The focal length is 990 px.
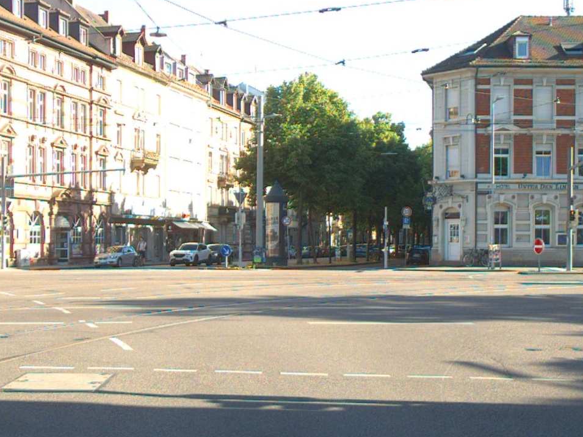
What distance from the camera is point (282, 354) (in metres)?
12.3

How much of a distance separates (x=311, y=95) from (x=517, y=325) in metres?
53.9

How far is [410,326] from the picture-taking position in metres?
16.3

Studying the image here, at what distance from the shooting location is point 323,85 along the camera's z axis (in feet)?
230

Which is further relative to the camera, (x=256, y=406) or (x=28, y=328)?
(x=28, y=328)

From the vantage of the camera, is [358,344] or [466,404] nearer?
[466,404]

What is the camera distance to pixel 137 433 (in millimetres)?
7429

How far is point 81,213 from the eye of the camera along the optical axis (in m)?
71.7

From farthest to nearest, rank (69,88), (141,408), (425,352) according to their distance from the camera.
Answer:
(69,88)
(425,352)
(141,408)

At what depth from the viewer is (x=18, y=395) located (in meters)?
8.69

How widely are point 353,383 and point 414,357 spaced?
7.84ft

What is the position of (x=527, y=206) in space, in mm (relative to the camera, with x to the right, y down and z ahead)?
(13871, -645, 58229)

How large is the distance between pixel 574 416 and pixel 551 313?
10.8 metres

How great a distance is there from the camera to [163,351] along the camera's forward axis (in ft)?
40.2

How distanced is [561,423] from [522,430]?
0.47 m

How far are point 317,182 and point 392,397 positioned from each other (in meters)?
65.1

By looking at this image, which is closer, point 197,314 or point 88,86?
point 197,314

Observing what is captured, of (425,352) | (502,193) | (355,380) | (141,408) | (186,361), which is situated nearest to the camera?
(141,408)

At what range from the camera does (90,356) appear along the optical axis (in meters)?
11.7

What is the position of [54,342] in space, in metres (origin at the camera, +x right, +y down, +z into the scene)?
(-3.19, 1.59, 13.15)

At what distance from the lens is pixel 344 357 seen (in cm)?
1217

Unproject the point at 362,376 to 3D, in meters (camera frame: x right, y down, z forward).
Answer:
(0.76, 1.63, 10.62)

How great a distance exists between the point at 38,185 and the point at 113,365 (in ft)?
186
